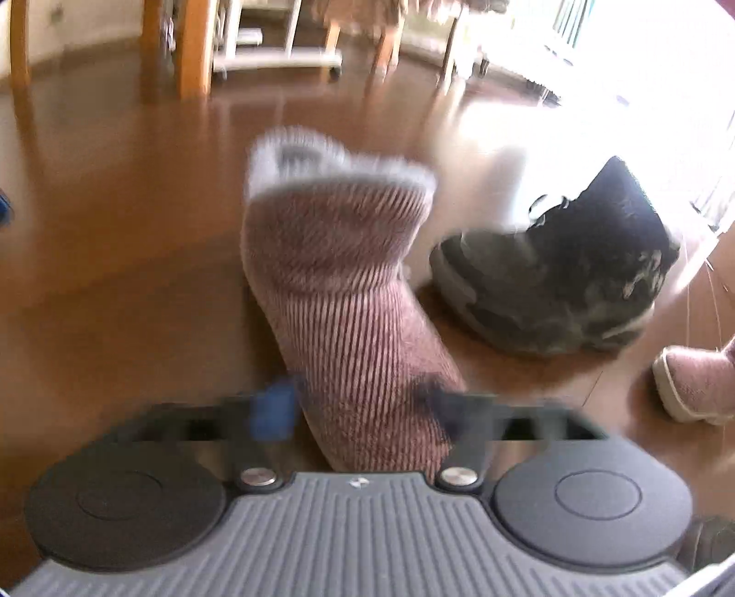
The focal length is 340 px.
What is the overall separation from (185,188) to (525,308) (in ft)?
1.116

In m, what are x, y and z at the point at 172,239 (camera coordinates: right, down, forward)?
(-0.160, -0.053, 0.260)

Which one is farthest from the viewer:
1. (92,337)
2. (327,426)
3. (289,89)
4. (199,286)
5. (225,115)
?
(289,89)

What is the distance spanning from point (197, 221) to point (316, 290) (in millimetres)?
197

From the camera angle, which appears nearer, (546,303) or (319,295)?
(319,295)

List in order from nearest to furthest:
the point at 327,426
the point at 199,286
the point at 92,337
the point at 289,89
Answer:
the point at 327,426
the point at 92,337
the point at 199,286
the point at 289,89

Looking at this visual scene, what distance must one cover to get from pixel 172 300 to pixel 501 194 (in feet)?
1.504

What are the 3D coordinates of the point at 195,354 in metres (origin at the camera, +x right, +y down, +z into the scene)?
(-0.107, 0.034, 0.203)

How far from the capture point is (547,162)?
701 mm

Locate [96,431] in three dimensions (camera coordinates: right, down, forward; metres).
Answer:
(-0.159, 0.079, 0.150)

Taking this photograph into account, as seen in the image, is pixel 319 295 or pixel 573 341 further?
pixel 573 341

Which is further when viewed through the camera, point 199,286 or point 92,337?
point 199,286

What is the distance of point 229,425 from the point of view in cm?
7.5

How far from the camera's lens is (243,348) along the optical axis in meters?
0.216

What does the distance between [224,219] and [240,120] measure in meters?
0.255

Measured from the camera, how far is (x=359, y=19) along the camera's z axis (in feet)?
3.022

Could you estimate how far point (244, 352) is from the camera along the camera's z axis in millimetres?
214

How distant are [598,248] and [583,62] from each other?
13.925 ft

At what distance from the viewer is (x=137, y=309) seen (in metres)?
0.210

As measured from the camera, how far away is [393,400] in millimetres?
139

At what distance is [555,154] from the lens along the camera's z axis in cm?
79.8

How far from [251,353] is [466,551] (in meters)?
0.194

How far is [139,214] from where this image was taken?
27.1 cm
